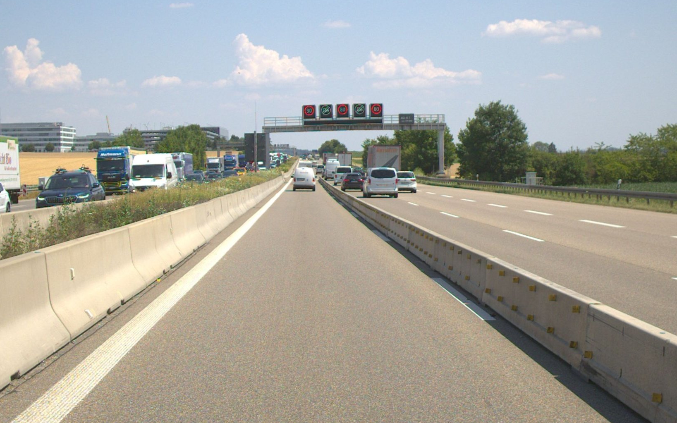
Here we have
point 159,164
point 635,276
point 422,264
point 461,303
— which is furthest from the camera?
point 159,164

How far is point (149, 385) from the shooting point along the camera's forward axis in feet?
32.9

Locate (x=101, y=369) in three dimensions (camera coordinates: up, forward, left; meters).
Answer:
(-1.20, 10.83, 1.81)

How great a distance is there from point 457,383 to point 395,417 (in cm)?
156

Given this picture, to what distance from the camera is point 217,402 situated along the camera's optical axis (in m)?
9.33

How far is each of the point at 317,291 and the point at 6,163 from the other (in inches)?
1880

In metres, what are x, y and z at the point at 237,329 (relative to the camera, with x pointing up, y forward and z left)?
(-1.13, 13.71, 0.98)

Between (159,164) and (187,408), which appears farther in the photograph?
(159,164)

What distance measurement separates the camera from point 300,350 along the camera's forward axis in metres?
12.1

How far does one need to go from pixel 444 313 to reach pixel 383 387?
5.35 m

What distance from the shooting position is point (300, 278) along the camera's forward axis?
795 inches

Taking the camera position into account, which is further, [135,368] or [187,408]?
[135,368]

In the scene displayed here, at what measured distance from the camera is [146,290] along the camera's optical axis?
17109mm

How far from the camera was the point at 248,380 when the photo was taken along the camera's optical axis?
10518 millimetres

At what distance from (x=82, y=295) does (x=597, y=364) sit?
5.36 meters

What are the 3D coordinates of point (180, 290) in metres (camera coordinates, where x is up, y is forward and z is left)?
(-1.01, 18.12, 2.02)

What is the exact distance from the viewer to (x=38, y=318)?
37.3ft

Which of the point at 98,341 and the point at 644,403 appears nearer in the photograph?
the point at 644,403

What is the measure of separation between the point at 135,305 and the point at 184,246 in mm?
7413

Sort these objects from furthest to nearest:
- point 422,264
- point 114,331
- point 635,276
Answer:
point 422,264, point 635,276, point 114,331

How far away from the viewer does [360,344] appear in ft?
41.4

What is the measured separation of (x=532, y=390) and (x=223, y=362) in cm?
259

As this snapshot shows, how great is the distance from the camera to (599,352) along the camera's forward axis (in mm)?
10307
